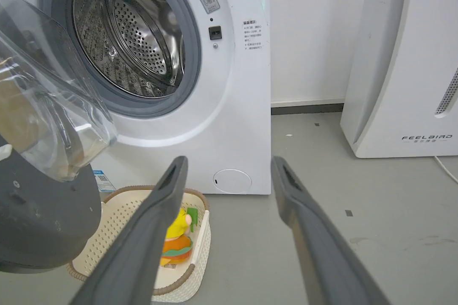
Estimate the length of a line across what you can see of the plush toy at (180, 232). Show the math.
True size ≈ 12.6 cm
Edges: (174, 263), (185, 211)
Apparent size = √((185 - 174)² + (263 - 211)²) = 53 px
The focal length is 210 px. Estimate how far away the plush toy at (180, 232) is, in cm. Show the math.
Distance = focal length · true size / apparent size = 210 · 12.6 / 53 = 49.9 cm
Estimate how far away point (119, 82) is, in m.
0.712
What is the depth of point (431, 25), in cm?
41.8
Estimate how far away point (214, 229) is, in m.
0.601
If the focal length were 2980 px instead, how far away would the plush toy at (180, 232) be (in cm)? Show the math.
Distance = focal length · true size / apparent size = 2980 · 12.6 / 53 = 708.5 cm
